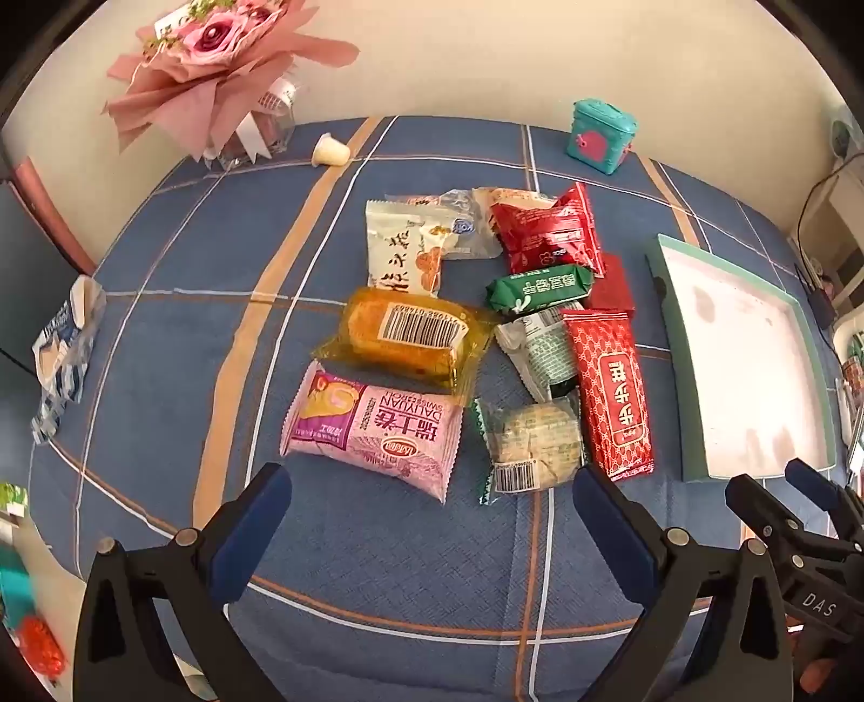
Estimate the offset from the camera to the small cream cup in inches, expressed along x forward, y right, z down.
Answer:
12.4, -4.7, -10.1
